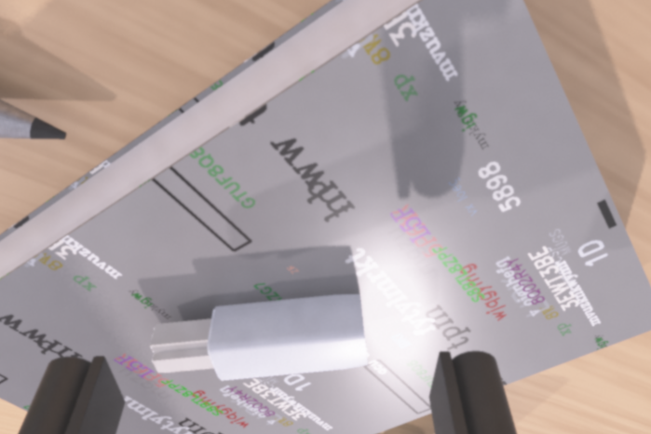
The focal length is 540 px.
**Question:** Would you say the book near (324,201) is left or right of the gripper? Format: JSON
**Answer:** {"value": "right"}

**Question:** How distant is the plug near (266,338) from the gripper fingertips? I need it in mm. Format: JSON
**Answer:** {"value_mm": 16}

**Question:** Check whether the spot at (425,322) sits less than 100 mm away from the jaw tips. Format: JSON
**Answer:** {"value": true}

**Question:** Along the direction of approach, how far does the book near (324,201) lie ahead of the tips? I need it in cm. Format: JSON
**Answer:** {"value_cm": 2.8}

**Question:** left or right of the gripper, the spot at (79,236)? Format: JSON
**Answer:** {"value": "left"}

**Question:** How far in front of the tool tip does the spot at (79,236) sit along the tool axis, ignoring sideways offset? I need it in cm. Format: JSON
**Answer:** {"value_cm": 2.7}

